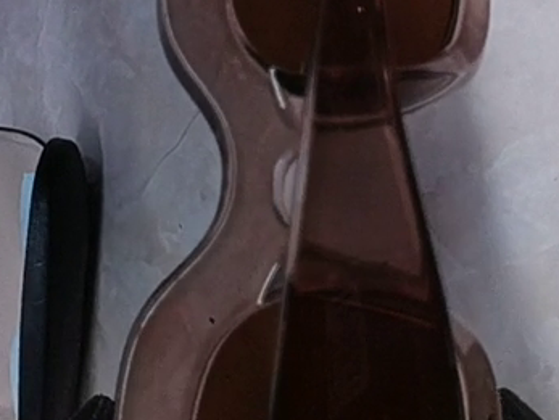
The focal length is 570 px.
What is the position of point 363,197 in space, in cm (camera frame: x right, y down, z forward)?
(0.9, -0.1, 6.4)

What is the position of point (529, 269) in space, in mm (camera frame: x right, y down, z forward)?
(69, 18, 148)

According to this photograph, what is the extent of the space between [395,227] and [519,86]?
4.16 inches

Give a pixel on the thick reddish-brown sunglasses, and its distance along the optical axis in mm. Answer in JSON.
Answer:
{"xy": [324, 238], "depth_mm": 64}

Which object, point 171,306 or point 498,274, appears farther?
point 498,274

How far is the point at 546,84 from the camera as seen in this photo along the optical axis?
14.3cm

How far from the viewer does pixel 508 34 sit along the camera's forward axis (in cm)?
14.9

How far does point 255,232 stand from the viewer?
2.97 inches

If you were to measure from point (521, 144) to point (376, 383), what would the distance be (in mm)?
106

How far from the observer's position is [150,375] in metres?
0.073

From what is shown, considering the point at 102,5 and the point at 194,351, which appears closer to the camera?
the point at 194,351

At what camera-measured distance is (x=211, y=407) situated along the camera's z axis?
0.234 feet

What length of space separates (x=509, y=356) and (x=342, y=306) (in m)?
0.108

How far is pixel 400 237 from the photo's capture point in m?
0.064

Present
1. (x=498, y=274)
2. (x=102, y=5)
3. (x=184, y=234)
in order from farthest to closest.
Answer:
1. (x=102, y=5)
2. (x=184, y=234)
3. (x=498, y=274)

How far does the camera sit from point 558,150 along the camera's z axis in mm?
142

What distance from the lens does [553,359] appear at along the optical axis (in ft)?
0.470
